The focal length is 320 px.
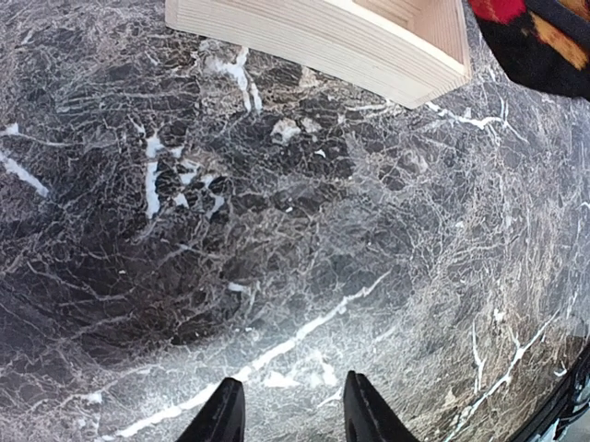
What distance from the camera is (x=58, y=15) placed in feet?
0.39

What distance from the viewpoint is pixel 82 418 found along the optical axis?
0.12m

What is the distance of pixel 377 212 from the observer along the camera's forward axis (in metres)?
0.18

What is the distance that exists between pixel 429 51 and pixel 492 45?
0.03 m

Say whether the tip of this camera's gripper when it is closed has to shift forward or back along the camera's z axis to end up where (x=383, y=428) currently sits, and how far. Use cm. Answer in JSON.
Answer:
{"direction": "back", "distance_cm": 3.3}

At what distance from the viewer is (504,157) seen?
225 mm

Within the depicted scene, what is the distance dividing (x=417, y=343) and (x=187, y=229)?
0.511 ft

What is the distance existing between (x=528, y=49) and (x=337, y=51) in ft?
0.31

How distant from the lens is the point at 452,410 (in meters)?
0.20

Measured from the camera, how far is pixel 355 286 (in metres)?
0.17

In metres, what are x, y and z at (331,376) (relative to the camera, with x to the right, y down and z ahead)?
(0.025, 0.086, 0.162)

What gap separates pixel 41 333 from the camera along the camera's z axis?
114 mm

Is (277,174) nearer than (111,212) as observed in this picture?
No

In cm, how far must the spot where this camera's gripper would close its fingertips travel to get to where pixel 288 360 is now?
6.4

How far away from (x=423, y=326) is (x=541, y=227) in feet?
0.61

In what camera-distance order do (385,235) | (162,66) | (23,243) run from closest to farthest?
1. (23,243)
2. (162,66)
3. (385,235)

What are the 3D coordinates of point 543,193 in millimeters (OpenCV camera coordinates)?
(263, -29, 250)

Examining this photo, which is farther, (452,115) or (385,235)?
(452,115)

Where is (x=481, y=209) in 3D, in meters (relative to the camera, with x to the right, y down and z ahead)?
(0.148, -0.010, 0.209)

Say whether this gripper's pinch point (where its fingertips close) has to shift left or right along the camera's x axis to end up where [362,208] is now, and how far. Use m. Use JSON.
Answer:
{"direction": "right", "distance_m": 0.040}

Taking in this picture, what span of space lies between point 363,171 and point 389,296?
7.4 cm

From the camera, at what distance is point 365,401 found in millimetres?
71

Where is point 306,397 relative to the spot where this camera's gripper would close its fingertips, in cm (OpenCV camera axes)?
(0.8, 4.3, 6.4)

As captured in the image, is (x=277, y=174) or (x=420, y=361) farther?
(x=420, y=361)

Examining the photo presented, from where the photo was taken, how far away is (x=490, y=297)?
211 millimetres

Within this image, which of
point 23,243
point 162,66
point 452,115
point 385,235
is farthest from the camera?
point 452,115
